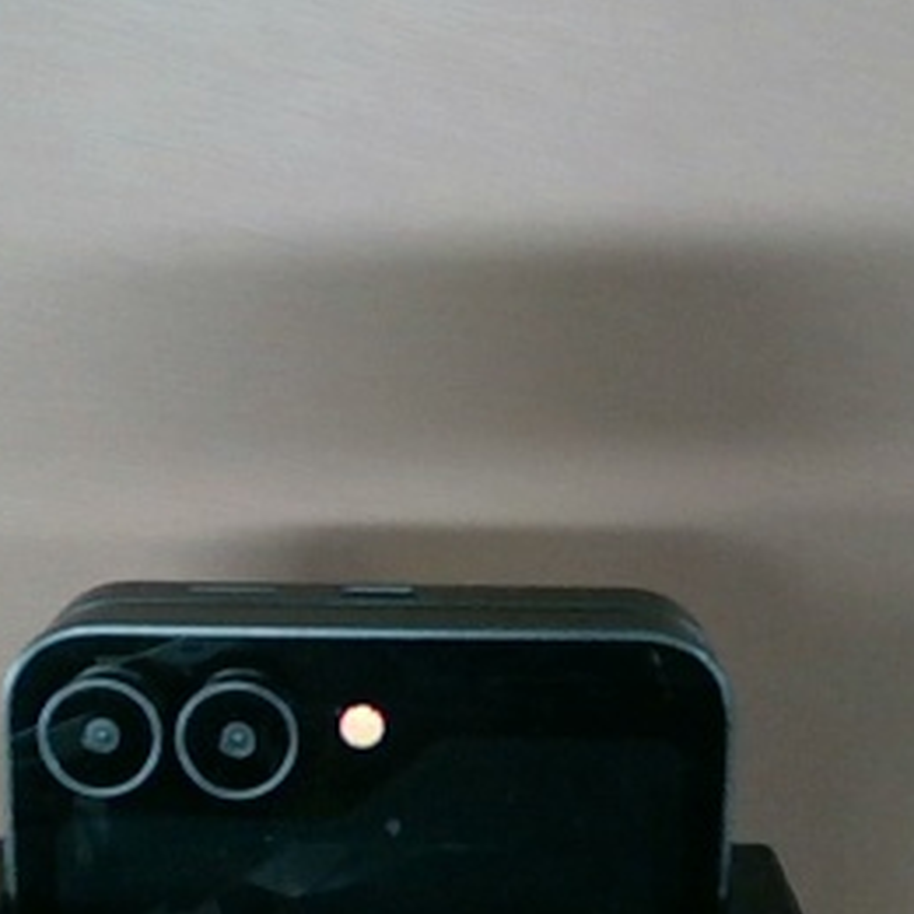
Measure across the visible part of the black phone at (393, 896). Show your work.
Actual size ≈ 7.0 cm
Edge pixels: (12, 896), (723, 896)
Apparent size = 723 - 12 = 711 px
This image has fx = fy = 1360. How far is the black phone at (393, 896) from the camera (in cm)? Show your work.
Distance from the camera = focal length · actual size / apparent size = 1360 · 7.0 / 711 = 13.4 cm
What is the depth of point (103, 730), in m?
0.130
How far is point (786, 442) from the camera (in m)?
0.195
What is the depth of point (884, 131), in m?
0.187
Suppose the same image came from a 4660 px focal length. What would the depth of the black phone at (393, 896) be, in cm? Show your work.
Distance from the camera = focal length · actual size / apparent size = 4660 · 7.0 / 711 = 45.9 cm
